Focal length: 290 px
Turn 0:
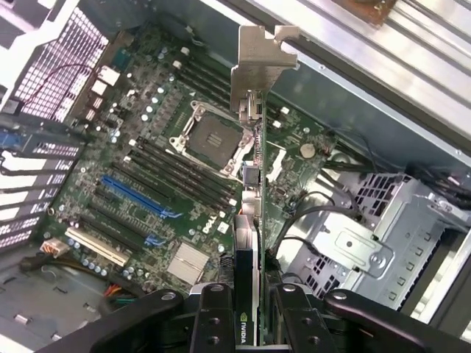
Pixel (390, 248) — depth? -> 31.5 cm
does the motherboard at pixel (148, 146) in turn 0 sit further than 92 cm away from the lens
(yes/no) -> no
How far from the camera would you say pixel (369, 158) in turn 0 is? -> 38.9 cm
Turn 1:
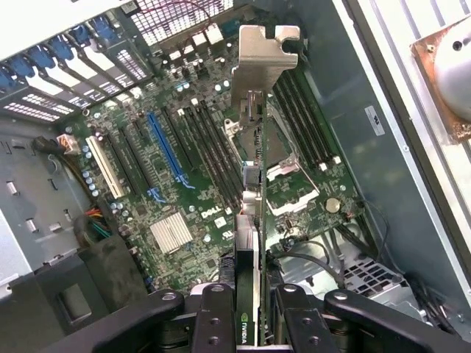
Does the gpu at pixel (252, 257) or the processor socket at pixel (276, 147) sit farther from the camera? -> the processor socket
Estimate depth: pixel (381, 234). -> 38.0 cm
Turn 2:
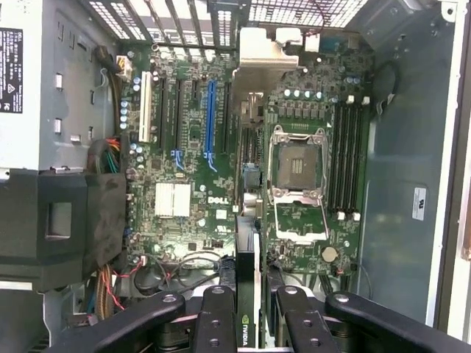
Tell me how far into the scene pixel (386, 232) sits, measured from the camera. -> 32.2 cm
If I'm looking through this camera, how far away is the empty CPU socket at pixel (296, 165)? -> 37.5 cm
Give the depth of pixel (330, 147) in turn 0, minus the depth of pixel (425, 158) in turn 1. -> 14.6 cm
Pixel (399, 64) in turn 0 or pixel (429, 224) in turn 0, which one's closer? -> pixel (429, 224) in turn 0
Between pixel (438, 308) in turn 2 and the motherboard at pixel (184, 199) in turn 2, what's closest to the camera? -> pixel (438, 308) in turn 2
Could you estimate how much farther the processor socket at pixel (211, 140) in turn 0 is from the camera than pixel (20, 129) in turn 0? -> 11.3 cm
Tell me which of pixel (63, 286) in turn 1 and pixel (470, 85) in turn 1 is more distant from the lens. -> pixel (470, 85) in turn 1
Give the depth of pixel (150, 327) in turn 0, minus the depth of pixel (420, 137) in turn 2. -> -18.3 cm
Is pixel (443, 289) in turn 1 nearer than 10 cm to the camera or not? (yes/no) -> no
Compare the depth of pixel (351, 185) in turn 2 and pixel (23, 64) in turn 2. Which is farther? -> pixel (351, 185) in turn 2
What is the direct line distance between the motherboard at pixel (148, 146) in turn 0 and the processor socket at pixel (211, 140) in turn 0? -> 8.3 cm
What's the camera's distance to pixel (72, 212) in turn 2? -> 24.9 cm
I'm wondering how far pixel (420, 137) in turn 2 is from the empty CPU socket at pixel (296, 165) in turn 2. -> 14.3 cm
